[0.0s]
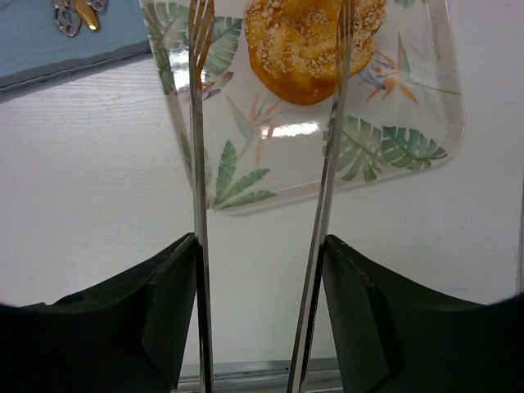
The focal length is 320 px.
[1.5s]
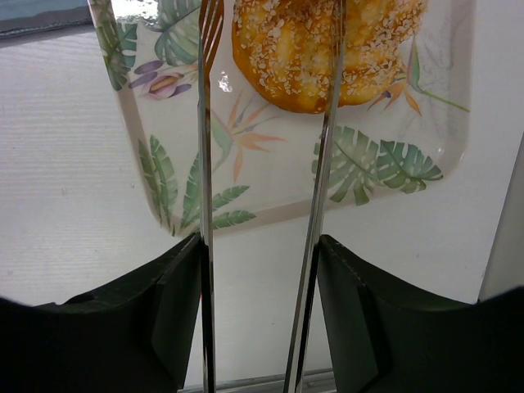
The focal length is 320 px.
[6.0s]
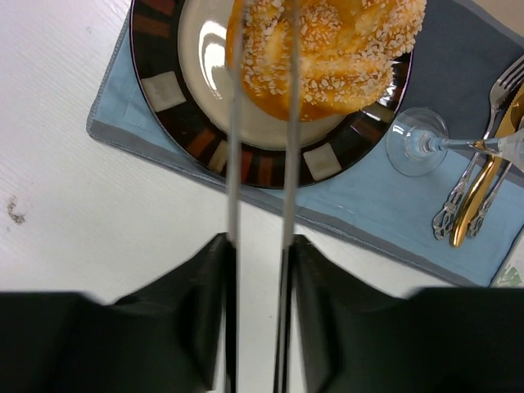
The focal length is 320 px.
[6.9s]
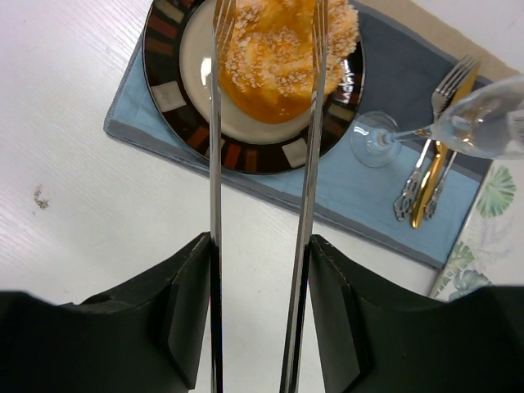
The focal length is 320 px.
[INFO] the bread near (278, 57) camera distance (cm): 25.3
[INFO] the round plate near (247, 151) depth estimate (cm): 32.1
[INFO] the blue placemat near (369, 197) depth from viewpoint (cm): 36.7
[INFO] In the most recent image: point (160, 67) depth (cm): 29.5
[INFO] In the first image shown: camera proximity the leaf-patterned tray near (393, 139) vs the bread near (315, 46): bread
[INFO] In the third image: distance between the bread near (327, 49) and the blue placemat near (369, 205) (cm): 15.9
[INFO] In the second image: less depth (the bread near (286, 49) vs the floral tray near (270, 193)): bread
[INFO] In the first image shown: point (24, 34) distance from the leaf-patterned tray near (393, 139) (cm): 39.6
